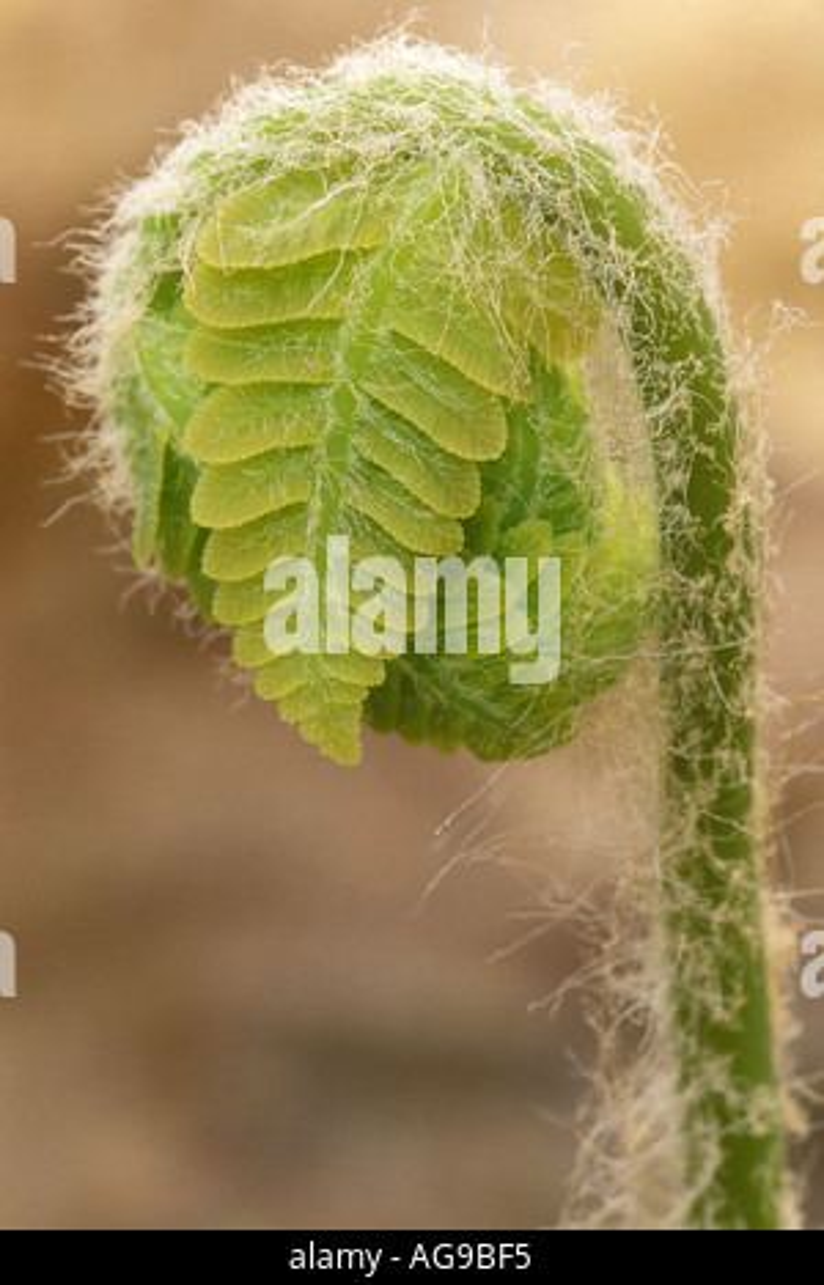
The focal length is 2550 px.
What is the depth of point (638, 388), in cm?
16.2
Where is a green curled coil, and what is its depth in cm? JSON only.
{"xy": [471, 435], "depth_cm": 15.9}
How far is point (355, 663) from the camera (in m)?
0.16
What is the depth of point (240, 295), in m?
0.16
